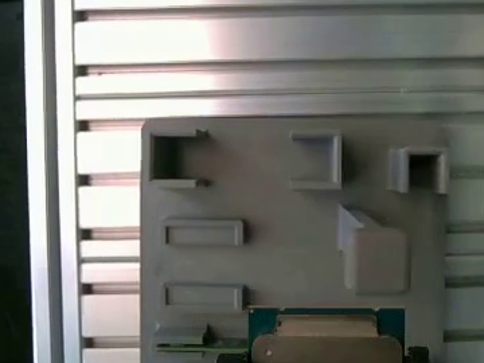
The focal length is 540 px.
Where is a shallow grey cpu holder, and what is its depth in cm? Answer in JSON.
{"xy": [270, 213], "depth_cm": 38.2}
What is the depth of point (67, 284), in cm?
39.0
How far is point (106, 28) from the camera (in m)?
0.388
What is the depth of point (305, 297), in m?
0.382
